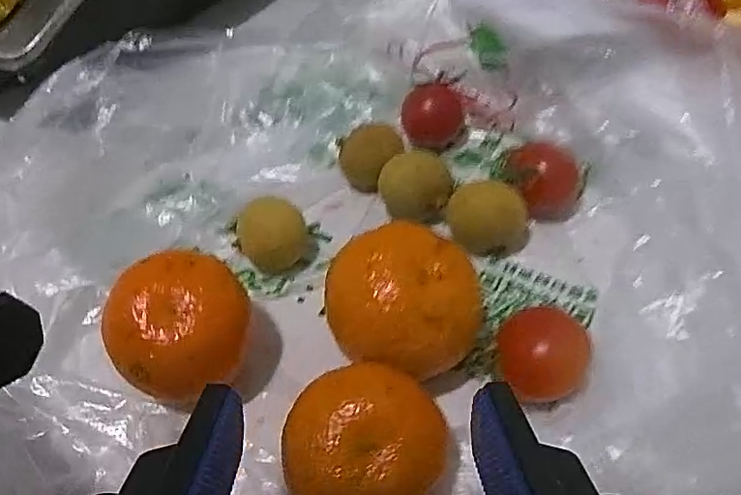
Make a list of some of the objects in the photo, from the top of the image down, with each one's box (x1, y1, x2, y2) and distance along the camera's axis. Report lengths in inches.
red cherry tomato: [400, 81, 465, 150], 9.4 in
small green fruit: [339, 123, 405, 193], 8.8 in
red cherry tomato: [501, 141, 583, 220], 8.0 in
small green fruit: [378, 150, 454, 223], 8.2 in
small green fruit: [445, 180, 528, 255], 7.7 in
small green fruit: [235, 196, 311, 274], 7.9 in
red cherry tomato: [495, 306, 592, 404], 5.9 in

